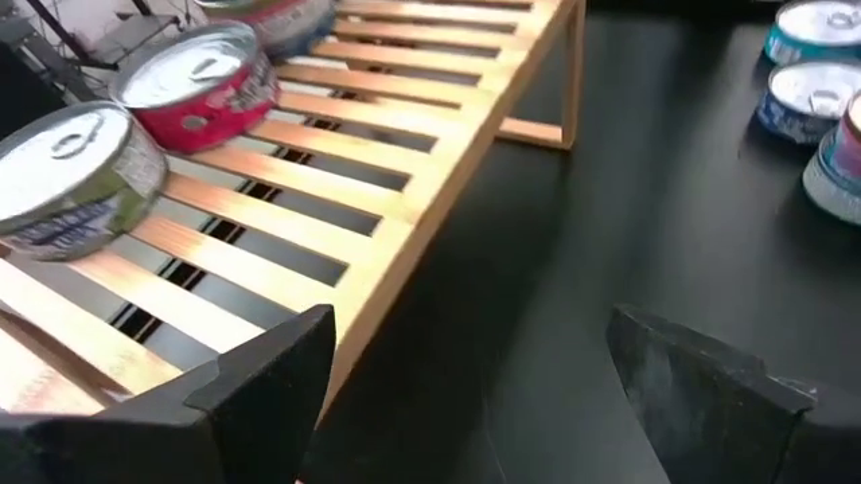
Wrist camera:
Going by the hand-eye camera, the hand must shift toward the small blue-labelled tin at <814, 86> up.
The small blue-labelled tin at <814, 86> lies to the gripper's right.
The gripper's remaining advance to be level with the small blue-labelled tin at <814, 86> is 30.5 cm.
